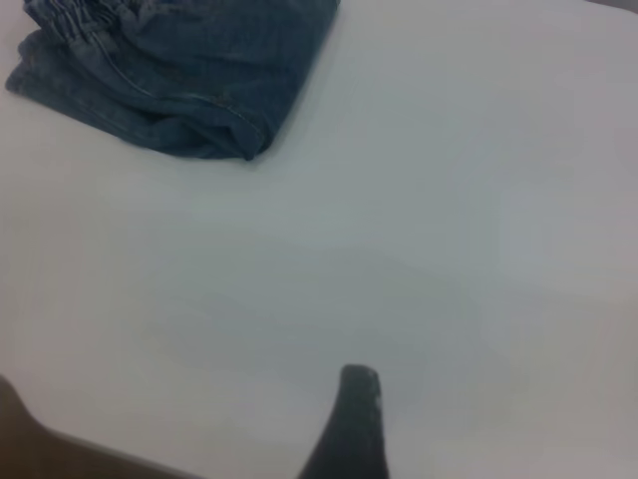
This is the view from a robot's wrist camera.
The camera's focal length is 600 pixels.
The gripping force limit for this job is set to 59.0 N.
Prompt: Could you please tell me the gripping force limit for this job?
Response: The gripping force limit is 59.0 N.

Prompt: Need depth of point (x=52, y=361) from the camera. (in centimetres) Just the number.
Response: 43.4

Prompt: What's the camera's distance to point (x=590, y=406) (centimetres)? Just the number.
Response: 43.0

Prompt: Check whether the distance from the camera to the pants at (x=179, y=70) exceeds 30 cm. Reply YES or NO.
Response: YES.

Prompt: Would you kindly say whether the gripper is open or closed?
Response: The gripper is open.

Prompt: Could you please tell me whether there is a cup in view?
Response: No, there isn't.

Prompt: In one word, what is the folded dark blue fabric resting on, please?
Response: Table

